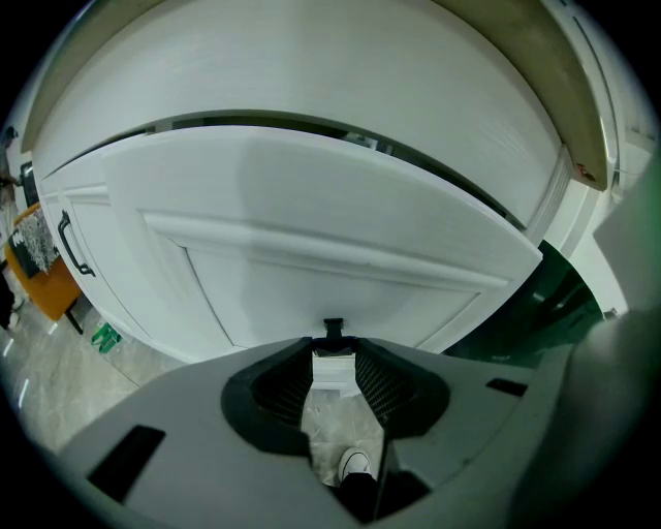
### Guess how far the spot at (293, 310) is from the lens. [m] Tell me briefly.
Looks like 0.123 m.

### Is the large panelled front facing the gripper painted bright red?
No, it's white

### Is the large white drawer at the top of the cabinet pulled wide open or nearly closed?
Nearly closed

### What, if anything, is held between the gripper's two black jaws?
The gripper's jaws aren't holding anything between them.

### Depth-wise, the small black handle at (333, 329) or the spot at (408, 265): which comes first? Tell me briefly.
It looks like the spot at (408, 265) is nearer.

